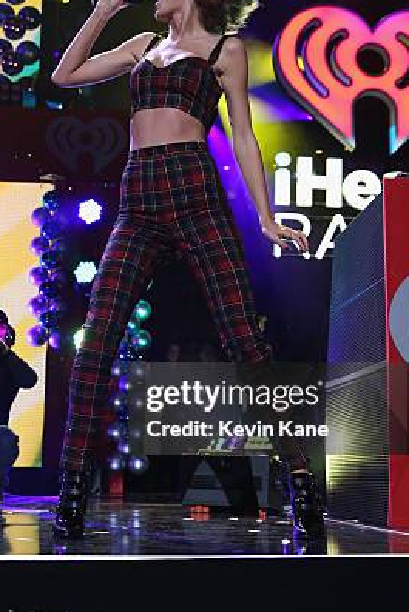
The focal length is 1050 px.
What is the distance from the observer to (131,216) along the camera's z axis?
265 cm

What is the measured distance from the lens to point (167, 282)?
9.21m

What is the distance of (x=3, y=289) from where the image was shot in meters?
8.66

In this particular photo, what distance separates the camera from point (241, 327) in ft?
8.47

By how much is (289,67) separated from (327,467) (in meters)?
5.50

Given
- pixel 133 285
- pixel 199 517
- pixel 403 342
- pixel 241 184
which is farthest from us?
pixel 241 184

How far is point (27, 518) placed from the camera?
3.65m

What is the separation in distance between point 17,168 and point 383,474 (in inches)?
208

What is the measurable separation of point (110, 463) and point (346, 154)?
3.64 m

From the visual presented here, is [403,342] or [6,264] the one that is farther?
[6,264]

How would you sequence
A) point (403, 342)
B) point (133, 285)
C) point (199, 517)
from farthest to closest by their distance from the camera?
1. point (199, 517)
2. point (403, 342)
3. point (133, 285)

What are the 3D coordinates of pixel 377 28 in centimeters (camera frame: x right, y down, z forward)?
(157, -252, 944)

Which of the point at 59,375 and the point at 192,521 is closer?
the point at 192,521

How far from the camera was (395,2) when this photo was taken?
10309mm

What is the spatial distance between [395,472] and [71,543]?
150 centimetres

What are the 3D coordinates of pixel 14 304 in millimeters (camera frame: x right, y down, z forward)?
(-1568, -13, 8685)

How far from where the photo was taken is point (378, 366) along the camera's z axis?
144 inches

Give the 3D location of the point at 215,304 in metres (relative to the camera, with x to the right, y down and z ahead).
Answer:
(0.03, 0.00, 2.61)

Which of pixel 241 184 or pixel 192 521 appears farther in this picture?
pixel 241 184

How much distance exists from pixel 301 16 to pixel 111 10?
6933 millimetres

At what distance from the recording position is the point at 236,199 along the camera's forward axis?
31.5 feet

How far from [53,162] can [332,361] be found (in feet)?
13.8

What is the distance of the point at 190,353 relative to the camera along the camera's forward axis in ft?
29.5
